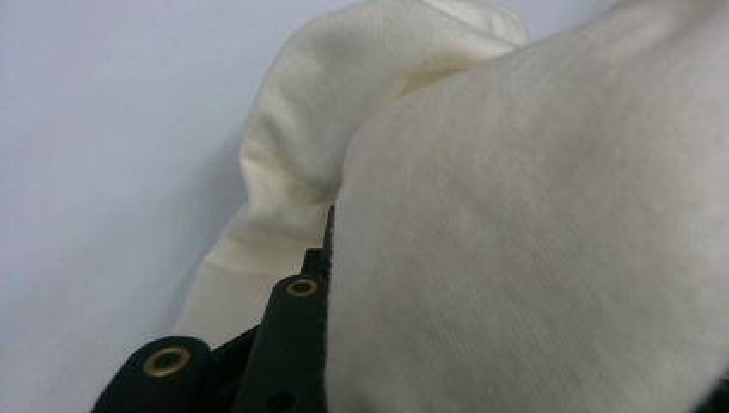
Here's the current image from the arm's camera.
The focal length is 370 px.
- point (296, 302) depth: 0.08 m
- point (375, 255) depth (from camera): 0.07 m
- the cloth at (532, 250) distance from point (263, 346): 0.05 m
